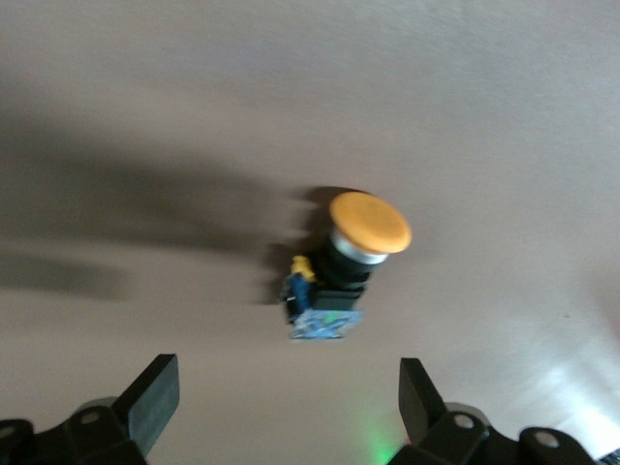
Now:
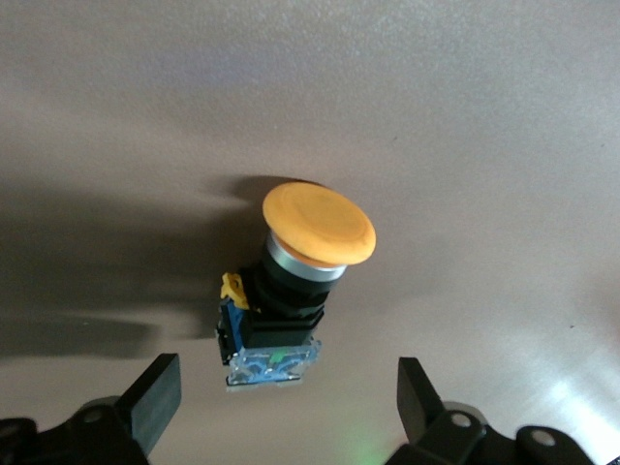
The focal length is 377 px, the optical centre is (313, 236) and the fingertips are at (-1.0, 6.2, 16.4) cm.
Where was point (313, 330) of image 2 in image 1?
[358, 299]
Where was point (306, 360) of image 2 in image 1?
[349, 323]
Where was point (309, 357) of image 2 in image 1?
[352, 321]
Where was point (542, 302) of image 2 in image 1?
[540, 293]
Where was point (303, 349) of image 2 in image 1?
[349, 314]
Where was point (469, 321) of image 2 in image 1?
[476, 304]
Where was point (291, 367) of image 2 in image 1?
[337, 328]
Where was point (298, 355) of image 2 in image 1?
[344, 318]
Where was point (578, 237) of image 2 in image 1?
[573, 239]
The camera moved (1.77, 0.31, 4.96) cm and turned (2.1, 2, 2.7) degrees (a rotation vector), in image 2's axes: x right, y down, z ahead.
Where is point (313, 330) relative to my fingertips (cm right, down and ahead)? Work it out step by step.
Same point in image 1: (358, 299)
Lens distortion: small
Corrected for the turn = (358, 299) rotated by (-2.1, -2, -2.7) degrees = (348, 311)
Parallax in x = 348 - 313 = 35 px
Pixels from centre = 348 - 313 = 35 px
Depth = (focal length * move right - pixels from centre * move ahead) / parallax = (377 * 1.77 - 35 * 4.96) / 35 = (667.29 - 173.6) / 35 = 493.69 / 35 = 14.1 cm
Right of the camera = (x - centre x) * depth / focal length = (313 - 313) * 14.1 / 377 = 0.0 cm
Down from the camera = (y - centre y) * depth / focal length = (330 - 236) * 14.1 / 377 = 3.5 cm
From the fingertips = (right, down, depth) - fingertips = (0.0, 3.5, 14.1) - (-1.0, 6.2, 16.4) = (1.0, -2.7, -2.3) cm
Is that point where the fingertips would close? no
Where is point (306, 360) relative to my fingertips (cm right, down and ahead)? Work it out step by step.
Same point in image 1: (349, 323)
Lens distortion: small
Corrected for the turn = (349, 323) rotated by (-2.1, -2, -2.7) degrees = (340, 336)
Parallax in x = 340 - 306 = 34 px
Pixels from centre = 340 - 313 = 27 px
Depth = (focal length * move right - pixels from centre * move ahead) / parallax = (377 * 1.77 - 27 * 4.96) / 34 = (667.29 - 133.92) / 34 = 533.37 / 34 = 15.7 cm
Right of the camera = (x - centre x) * depth / focal length = (306 - 313) * 15.7 / 377 = -0.3 cm
Down from the camera = (y - centre y) * depth / focal length = (360 - 236) * 15.7 / 377 = 5.2 cm
From the fingertips = (right, down, depth) - fingertips = (-0.3, 5.2, 15.7) - (-1.0, 6.2, 16.4) = (0.7, -1.0, -0.7) cm
Is that point where the fingertips would close? maybe
